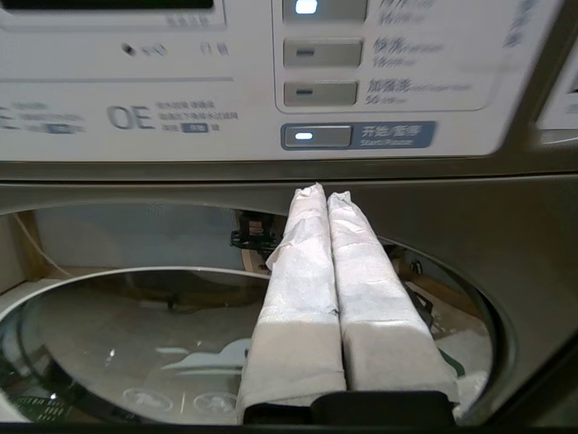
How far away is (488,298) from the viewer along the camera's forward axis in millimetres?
275

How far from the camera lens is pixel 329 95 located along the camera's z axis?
0.15m

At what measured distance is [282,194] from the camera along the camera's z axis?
19.0 centimetres

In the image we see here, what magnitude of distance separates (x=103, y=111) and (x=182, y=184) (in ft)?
0.16

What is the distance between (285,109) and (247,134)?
19mm

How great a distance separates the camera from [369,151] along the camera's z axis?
0.17 meters

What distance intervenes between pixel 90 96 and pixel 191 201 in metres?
0.06

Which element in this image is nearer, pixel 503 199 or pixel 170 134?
pixel 170 134

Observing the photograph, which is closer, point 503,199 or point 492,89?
point 492,89

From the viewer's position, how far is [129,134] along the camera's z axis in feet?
0.52

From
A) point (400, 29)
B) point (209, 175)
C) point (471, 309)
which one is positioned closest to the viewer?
point (400, 29)

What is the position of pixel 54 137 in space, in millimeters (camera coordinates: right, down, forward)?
(-96, -32, 159)

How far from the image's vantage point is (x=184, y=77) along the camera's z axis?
144mm

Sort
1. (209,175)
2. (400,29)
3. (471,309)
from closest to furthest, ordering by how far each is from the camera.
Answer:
1. (400,29)
2. (209,175)
3. (471,309)

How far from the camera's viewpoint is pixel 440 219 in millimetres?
212

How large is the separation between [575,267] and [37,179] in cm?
31.5

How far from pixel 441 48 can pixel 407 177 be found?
0.06 meters

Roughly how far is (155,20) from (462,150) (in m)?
0.14

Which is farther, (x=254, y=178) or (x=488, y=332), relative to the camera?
(x=488, y=332)

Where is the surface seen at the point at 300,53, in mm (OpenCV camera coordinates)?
(4, -58, 139)

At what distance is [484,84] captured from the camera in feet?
0.50

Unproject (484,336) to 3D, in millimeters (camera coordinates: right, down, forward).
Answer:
(165, 101, 327)

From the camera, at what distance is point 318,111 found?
0.16 metres
